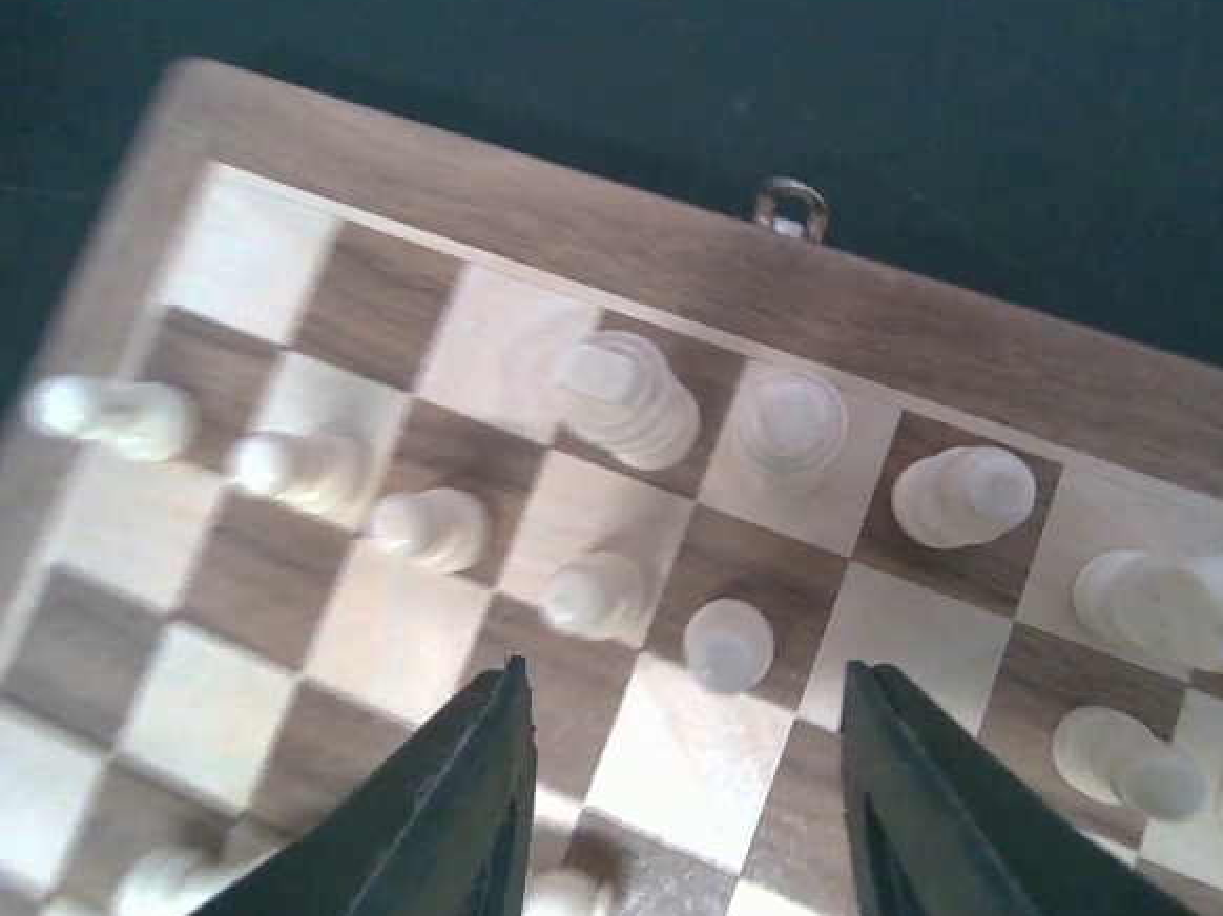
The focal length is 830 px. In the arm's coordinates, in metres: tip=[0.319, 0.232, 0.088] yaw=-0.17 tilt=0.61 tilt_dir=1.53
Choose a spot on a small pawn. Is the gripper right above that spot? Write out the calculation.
Small pawn: at (730, 646)
Spot straight below the gripper: (704, 673)
Gap right in the image ≈ 0.004 m
Gap up in the image ≈ 0.005 m
Image right, in the arm's axes = (cos(yaw), sin(yaw)) = (cos(-0.17), sin(-0.17)) = (0.986, -0.169)
Image up, in the arm's axes = (-sin(yaw), cos(yaw)) = (0.169, 0.986)
Move = gap right × image right + gap up × image up = 0.004 × (0.986, -0.169) + 0.005 × (0.169, 0.986) = (0.005, 0.004) m
Goal = tip + move = (0.319, 0.232) + (0.005, 0.004) = (0.324, 0.236) m
Length of the move = √(0.005² + 0.004²) = 0.006 m
Lined up (within 0.02 m)? 0.006 < 0.02, so yes
